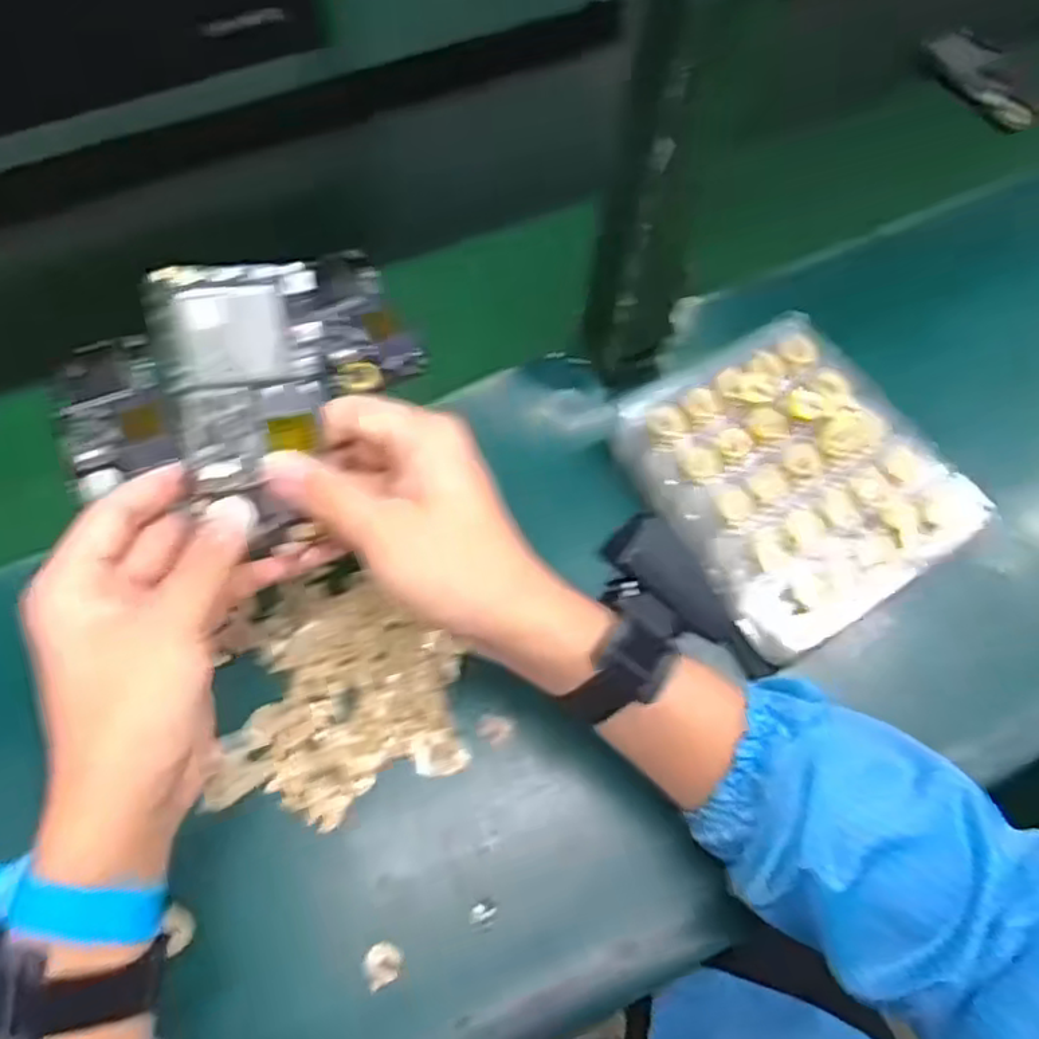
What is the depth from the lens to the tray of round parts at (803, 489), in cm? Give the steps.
Edge pixels: (713, 353), (889, 598)
True size across the line of sight ≈ 18.6 cm
Size in pixels = √((889 - 713)² + (598 - 353)²) = 302 px
Focal length ≈ 820 px
Depth = focal length × true size / size in pixels = 820 × 18.6 / 302 = 50.5 cm
